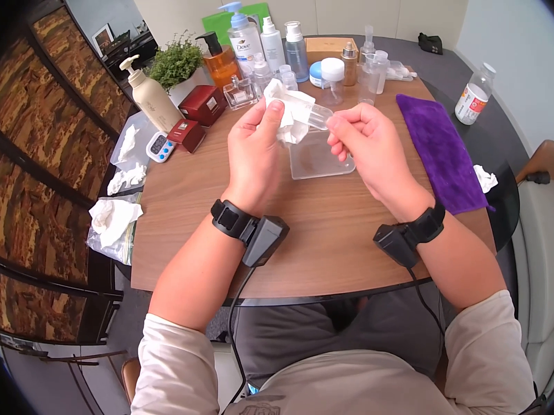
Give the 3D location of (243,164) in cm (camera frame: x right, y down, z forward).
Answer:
(-4.1, -5.2, 25.7)

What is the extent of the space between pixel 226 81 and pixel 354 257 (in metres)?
0.474

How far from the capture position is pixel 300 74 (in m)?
0.451

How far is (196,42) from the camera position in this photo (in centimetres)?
39.4

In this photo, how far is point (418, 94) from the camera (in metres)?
0.393

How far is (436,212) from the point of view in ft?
0.681

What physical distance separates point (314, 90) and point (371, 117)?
0.905ft

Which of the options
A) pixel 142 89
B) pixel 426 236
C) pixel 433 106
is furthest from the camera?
pixel 433 106

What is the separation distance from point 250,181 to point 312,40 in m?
0.567

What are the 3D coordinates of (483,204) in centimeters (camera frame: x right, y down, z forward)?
(39.7, -0.7, 26.6)

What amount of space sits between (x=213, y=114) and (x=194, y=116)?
4.5cm

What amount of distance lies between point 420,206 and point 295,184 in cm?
20.5

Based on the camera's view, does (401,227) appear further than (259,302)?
No

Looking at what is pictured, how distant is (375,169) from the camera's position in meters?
0.218

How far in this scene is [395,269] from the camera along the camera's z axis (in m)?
0.282

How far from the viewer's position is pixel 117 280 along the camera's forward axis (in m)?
1.044

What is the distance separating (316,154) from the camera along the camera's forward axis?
0.388 m

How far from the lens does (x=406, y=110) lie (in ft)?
1.240

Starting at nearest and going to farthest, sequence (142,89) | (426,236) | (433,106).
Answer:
(426,236) < (142,89) < (433,106)

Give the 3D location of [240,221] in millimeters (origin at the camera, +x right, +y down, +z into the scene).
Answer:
(-44, 17, 257)

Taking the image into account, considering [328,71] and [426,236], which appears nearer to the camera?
[426,236]

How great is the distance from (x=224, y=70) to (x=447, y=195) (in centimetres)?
53.9
